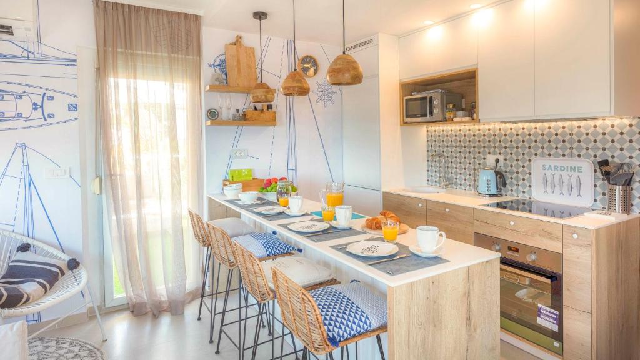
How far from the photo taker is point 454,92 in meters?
3.80

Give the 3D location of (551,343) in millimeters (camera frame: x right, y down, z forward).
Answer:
(1515, 1069, 2617)

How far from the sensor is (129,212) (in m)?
3.39

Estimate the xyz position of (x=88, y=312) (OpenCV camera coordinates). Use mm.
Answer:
(-1956, 1122, 3379)

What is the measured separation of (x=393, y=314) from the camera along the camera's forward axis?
153 cm

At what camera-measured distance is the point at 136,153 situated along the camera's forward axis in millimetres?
3383

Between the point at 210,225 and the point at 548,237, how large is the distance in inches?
86.4

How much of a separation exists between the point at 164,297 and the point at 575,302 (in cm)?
319

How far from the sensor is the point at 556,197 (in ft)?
10.1

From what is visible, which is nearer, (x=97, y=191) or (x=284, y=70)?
(x=97, y=191)

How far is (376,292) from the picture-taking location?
2061mm

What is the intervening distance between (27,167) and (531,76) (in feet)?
12.7

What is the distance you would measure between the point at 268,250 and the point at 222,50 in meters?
2.19

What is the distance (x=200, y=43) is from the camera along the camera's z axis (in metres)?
3.68

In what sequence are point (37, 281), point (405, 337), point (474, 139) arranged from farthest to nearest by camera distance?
point (474, 139) → point (37, 281) → point (405, 337)

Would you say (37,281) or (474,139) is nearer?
(37,281)

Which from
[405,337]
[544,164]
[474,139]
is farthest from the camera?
[474,139]

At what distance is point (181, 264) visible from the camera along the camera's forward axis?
3574 mm

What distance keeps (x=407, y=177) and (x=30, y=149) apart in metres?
3.34

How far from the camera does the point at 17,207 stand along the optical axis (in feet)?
10.1

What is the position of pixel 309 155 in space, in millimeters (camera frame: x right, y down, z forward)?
(-113, -271, 4383)

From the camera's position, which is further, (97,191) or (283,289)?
(97,191)

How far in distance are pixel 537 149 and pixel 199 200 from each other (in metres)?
2.96
